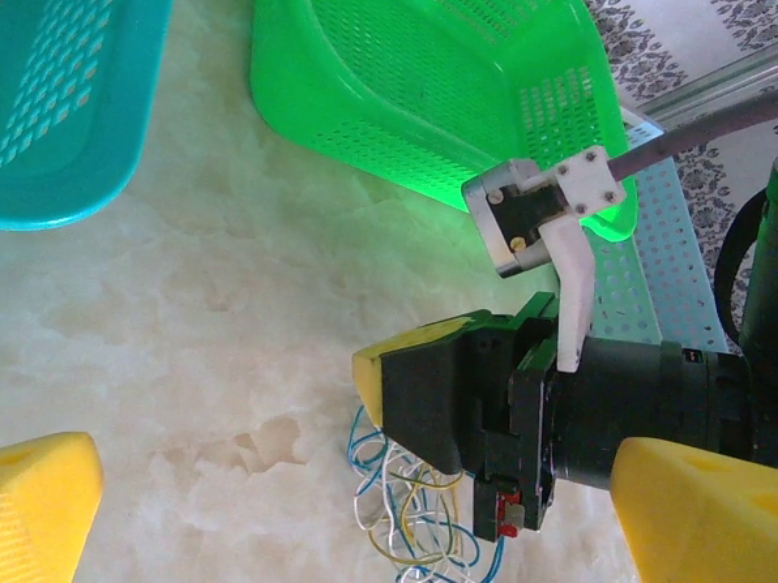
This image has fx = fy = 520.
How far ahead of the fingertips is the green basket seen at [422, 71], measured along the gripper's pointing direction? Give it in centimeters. About 41.4 cm.
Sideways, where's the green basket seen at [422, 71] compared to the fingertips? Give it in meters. Around 0.058 m to the right.
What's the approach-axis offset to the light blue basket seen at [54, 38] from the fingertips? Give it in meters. 0.157 m or so.
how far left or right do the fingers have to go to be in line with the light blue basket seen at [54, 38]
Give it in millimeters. 123 mm to the left, more or less.
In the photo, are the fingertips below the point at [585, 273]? Yes.
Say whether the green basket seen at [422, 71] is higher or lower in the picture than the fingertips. The green basket seen at [422, 71] is higher in the picture.
